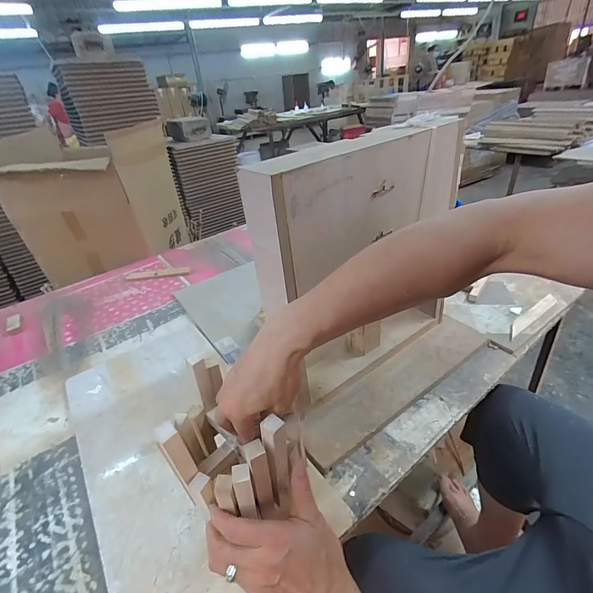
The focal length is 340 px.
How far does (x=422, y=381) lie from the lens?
25.96 inches

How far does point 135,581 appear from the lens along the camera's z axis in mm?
436

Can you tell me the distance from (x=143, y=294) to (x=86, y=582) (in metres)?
0.735

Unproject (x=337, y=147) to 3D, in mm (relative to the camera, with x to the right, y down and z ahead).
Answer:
(61, -224, 517)

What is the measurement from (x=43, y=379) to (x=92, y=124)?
1649mm

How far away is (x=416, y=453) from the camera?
21.78 inches

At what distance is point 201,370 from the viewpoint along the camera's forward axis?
44.1 centimetres

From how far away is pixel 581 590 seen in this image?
0.384m

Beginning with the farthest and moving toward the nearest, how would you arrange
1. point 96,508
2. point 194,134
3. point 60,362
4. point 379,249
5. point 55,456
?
point 194,134
point 60,362
point 55,456
point 96,508
point 379,249

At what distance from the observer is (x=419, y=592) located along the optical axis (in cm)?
44.1

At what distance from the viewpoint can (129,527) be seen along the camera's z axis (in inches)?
19.29

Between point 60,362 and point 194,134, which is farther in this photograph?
point 194,134

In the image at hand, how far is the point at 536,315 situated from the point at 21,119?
2.215 metres

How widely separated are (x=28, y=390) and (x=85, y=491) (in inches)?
13.14

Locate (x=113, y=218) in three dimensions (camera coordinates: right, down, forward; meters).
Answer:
(-0.627, -0.266, 1.173)

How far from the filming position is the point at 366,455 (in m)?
0.561

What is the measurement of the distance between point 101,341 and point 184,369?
284 millimetres

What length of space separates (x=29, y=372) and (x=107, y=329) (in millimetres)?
189

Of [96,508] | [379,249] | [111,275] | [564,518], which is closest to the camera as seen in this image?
[379,249]

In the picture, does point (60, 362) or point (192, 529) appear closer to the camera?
point (192, 529)

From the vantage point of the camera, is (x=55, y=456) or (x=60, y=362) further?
(x=60, y=362)

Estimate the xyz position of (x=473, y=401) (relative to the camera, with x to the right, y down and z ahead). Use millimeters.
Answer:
(321, 191, 622)

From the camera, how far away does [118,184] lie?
3.606 ft
